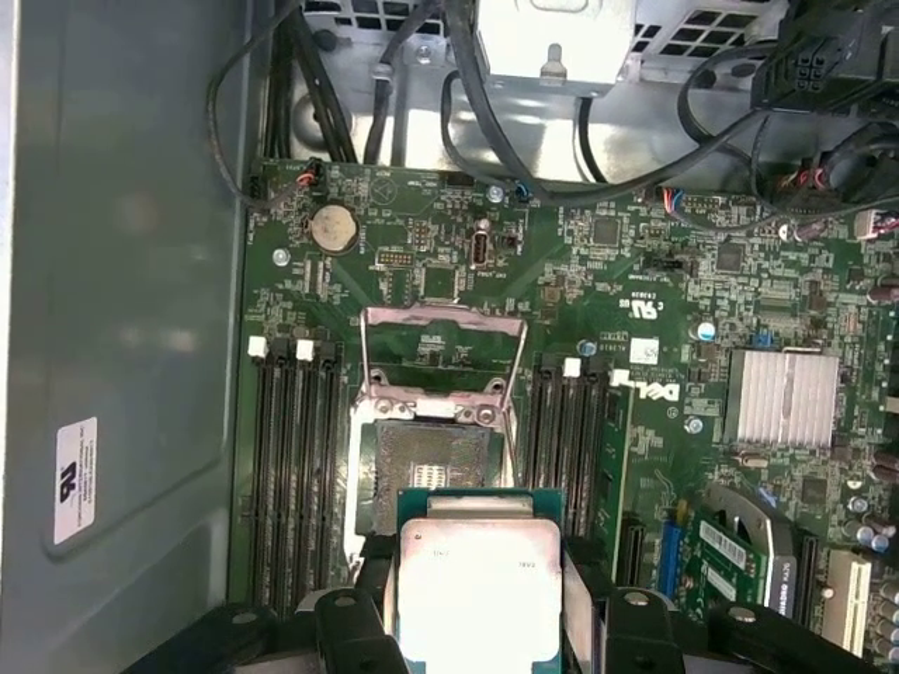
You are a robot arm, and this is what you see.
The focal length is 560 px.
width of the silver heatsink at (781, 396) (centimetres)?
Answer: 4.7
